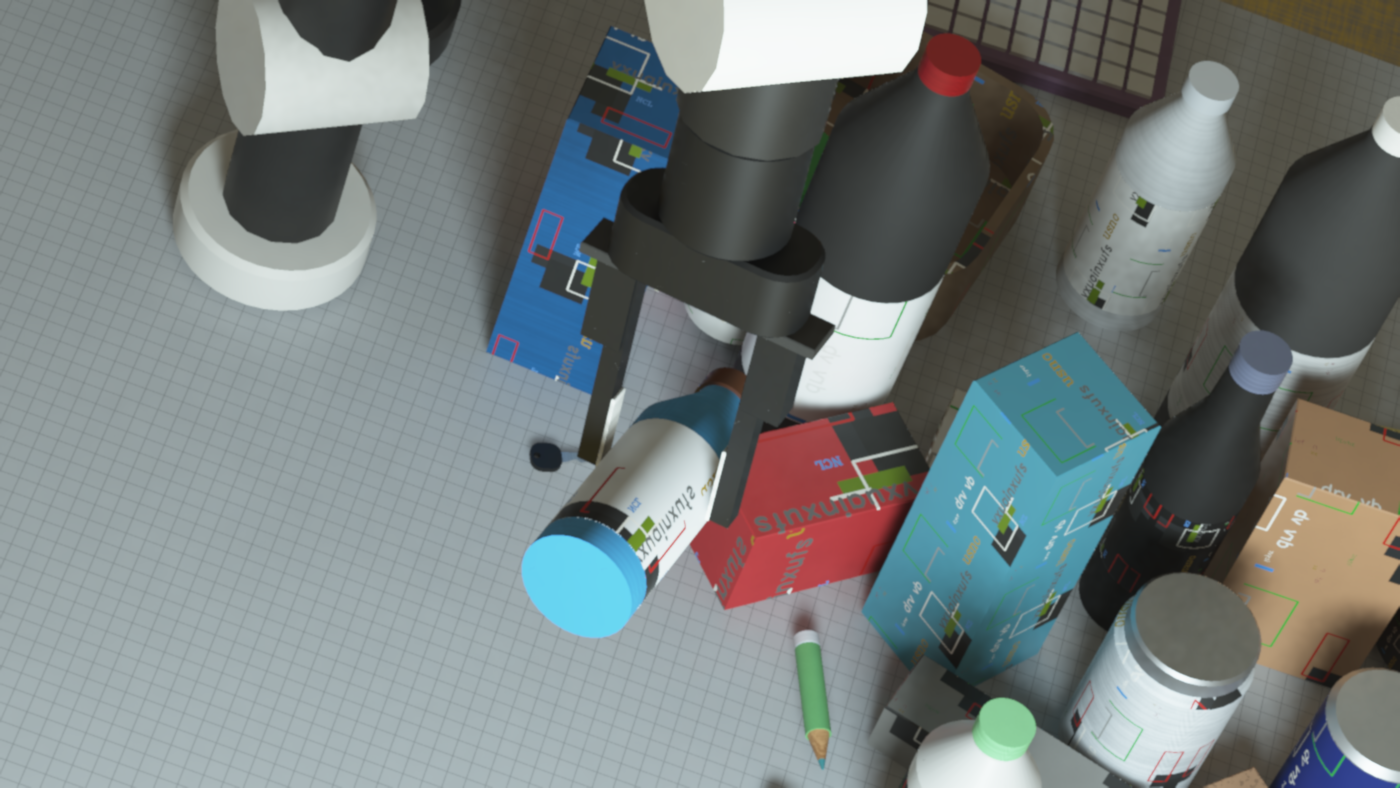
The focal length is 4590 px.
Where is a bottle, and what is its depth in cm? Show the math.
Location: (633, 511)
Opposite edges: (601, 460), (694, 534)
Span in the image = sqrt((694 - 601)**2 + (534 - 460)**2) = 119 px
Actual span ~ 5.4 cm
Distance = focal length * actual span / span in the image = 4590 * 5.4 / 119 = 208.3 cm
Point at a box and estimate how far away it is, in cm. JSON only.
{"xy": [1010, 512], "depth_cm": 242.0}
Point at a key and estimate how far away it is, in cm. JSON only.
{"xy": [551, 457], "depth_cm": 257.5}
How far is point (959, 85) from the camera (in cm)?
240.7
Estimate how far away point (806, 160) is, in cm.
198.5
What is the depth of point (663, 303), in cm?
266.9
